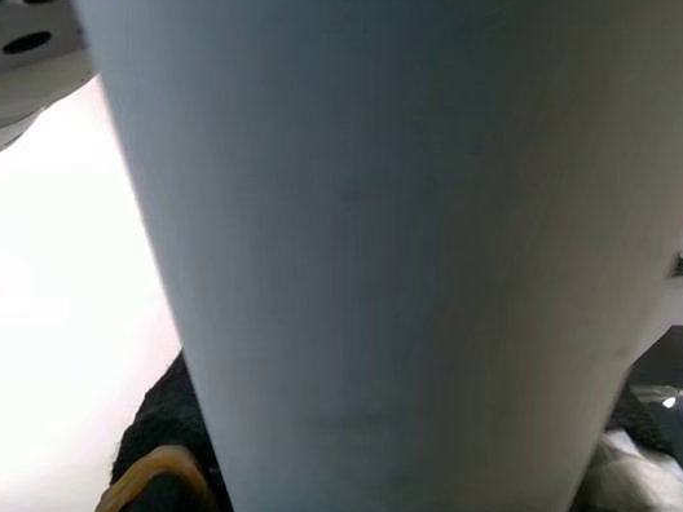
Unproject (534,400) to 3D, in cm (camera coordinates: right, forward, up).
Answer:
(2.0, 5.6, -1.5)

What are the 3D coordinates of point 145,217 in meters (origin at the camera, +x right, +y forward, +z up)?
(-0.020, 0.054, 0.004)

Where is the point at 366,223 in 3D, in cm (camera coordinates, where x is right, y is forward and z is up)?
(0.2, 4.6, 0.3)

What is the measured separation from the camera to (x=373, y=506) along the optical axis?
0.063m

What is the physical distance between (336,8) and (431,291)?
2.5 cm

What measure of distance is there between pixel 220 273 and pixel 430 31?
29 mm

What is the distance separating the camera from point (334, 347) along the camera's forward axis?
5.2 centimetres

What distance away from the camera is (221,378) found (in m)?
0.062

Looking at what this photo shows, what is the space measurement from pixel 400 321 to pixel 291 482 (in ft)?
0.096

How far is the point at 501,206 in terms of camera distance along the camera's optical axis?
0.045m

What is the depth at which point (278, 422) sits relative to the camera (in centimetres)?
6.0

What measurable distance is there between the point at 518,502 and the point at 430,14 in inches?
2.22

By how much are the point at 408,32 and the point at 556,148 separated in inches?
0.59

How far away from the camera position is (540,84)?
42 mm

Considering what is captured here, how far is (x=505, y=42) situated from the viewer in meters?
0.040

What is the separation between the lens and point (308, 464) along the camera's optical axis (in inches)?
2.43

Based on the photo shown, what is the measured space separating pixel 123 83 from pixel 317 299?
0.027 meters

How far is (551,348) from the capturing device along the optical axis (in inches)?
2.08
